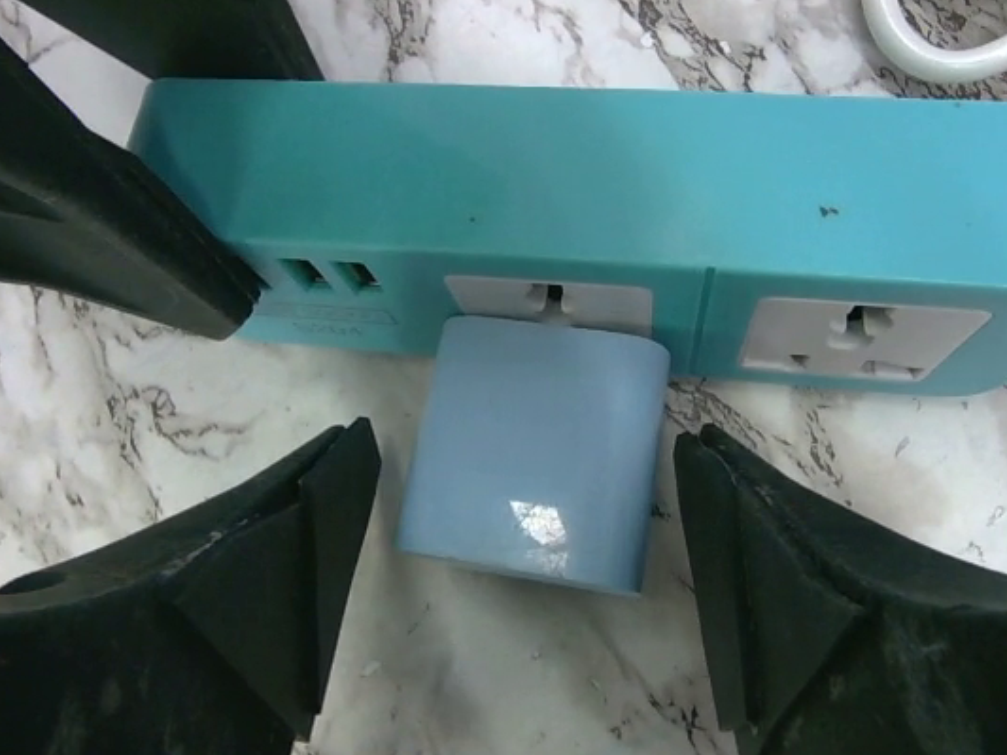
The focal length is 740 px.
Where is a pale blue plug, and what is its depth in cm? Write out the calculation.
Location: (535, 450)
Edge pixels: (517, 575), (560, 328)
Span in pixels = √((560 - 517)² + (575 - 328)²) = 251 px
Physical span ≈ 4.0 cm
Depth = focal length × physical span / span in pixels = 740 × 4.0 / 251 = 11.8 cm
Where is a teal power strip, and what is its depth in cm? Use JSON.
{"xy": [626, 174], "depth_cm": 11.1}
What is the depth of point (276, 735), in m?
0.098
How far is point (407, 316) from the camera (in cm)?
13.2
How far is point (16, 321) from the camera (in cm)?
17.9
